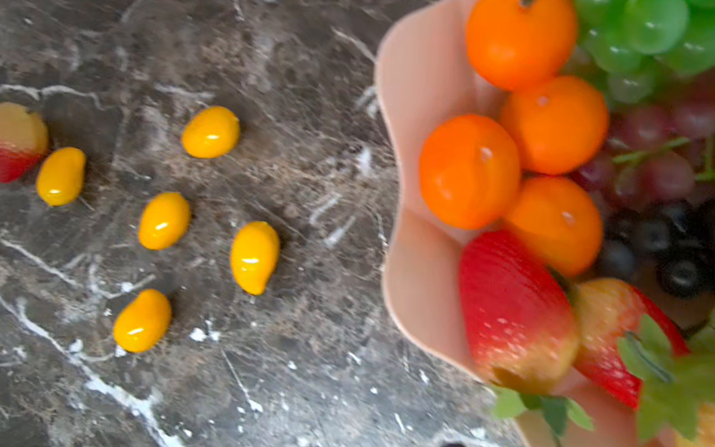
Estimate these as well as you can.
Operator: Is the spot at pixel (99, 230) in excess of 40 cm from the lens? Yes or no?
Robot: No
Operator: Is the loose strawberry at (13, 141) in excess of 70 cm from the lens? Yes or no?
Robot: No
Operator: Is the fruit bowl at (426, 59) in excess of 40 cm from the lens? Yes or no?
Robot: No
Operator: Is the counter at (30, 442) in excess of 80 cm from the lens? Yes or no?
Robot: No
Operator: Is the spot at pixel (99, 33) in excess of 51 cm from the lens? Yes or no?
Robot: No
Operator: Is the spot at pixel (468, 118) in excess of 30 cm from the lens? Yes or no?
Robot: No
